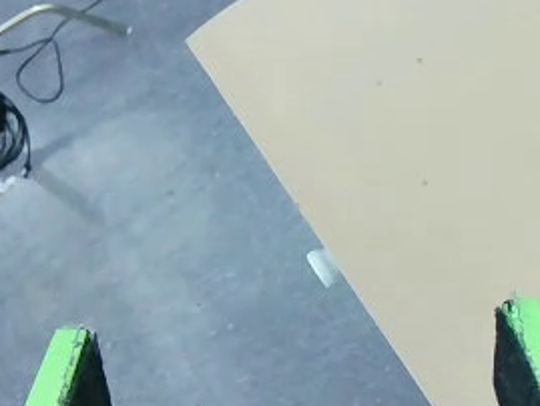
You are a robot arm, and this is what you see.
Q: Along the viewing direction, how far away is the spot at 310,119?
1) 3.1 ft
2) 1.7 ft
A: 2) 1.7 ft
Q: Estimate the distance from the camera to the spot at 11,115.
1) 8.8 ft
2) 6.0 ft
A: 2) 6.0 ft
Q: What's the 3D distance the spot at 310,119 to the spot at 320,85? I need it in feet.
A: 0.1 ft
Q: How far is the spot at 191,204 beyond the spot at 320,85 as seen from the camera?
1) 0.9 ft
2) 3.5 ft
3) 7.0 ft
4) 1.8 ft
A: 2) 3.5 ft
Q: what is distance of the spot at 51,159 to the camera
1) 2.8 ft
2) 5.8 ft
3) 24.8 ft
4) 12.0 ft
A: 2) 5.8 ft
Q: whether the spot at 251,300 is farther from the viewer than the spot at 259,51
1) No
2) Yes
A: 2) Yes
